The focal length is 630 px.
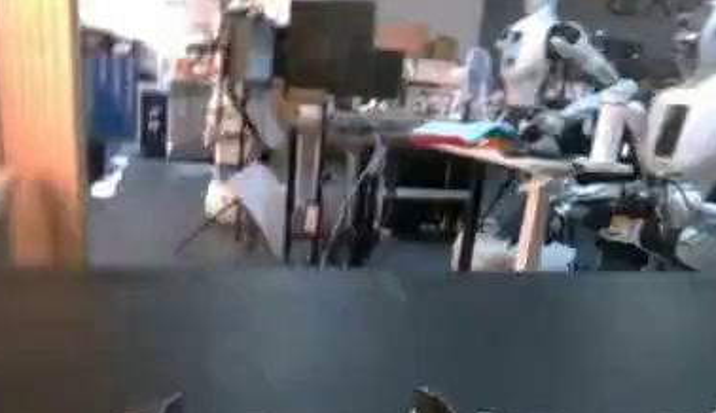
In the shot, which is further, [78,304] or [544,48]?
[544,48]

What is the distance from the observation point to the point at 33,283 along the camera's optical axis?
542mm

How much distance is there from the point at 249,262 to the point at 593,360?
2984 mm

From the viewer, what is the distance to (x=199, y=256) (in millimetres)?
3418

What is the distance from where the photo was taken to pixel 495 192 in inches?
142.12

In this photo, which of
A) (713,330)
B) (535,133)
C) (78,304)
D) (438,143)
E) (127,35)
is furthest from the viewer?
(127,35)

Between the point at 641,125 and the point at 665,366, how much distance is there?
78.18 inches

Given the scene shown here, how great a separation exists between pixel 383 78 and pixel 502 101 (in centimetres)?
122.4

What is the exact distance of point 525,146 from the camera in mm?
2095

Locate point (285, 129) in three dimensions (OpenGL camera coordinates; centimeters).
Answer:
(-49.0, 49.4, -411.7)

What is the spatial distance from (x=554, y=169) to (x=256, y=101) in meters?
2.613

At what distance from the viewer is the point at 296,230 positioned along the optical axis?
12.145 feet

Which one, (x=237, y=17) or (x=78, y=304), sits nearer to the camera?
(x=78, y=304)

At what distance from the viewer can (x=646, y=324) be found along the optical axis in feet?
1.986

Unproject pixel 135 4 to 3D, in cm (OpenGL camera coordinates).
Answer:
(-252.5, 227.1, -699.2)

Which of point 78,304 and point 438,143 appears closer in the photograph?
point 78,304

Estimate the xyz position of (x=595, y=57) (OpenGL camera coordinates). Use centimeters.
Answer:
(103.7, 64.9, -299.5)

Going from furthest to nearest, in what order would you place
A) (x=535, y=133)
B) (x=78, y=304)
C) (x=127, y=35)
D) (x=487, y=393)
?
(x=127, y=35), (x=535, y=133), (x=78, y=304), (x=487, y=393)

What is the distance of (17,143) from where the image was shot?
3.968 feet

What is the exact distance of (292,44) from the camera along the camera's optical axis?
2.404 meters

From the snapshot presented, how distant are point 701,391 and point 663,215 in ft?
4.746

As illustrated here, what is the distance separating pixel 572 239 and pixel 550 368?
3.257 m

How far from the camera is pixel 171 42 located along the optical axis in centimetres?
725.6
